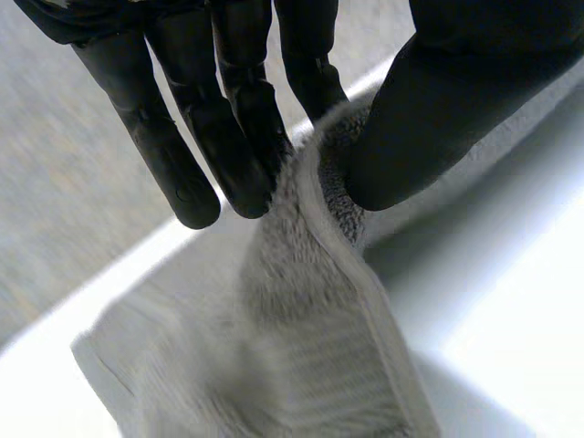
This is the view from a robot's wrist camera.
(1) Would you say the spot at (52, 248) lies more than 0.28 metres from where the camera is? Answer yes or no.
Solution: Yes.
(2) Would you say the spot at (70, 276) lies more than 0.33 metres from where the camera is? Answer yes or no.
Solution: Yes.
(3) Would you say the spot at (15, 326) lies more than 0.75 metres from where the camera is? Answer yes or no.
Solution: No.
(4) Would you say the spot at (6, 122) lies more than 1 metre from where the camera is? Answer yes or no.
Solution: No.
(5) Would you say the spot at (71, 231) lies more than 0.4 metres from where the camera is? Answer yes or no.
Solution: Yes.
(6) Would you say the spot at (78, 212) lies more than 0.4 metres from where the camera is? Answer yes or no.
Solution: Yes.
